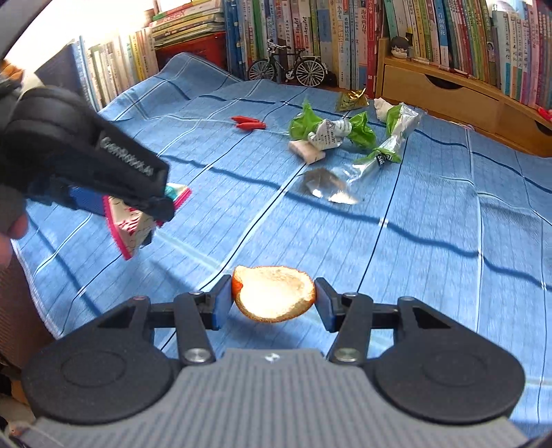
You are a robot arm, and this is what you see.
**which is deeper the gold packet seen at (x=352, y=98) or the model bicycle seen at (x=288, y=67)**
The model bicycle

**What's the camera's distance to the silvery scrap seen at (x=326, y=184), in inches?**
Around 10.2 inches

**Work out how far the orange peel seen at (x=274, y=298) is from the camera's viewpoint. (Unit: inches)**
Around 4.5 inches

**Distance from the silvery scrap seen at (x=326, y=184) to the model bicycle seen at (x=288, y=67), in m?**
Around 0.397 metres

